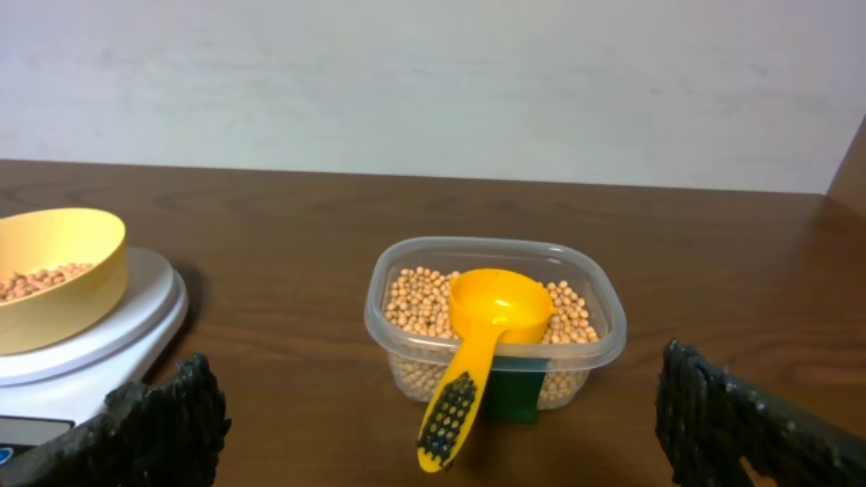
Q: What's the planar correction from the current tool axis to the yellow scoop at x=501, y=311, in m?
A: right: 0.05 meters / down: 0.09 meters
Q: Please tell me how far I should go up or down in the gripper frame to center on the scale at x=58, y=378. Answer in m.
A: down: 0.12 meters
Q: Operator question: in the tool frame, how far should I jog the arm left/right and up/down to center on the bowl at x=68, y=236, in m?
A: left: 0.27 meters / down: 0.06 meters
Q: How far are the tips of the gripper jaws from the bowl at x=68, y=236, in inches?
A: approx. 14 inches
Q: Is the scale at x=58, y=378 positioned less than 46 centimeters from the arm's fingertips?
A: yes
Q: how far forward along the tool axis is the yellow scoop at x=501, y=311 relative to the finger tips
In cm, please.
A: approx. 17 centimeters
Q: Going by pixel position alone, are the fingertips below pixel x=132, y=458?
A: no
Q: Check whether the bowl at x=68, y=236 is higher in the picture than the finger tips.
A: yes
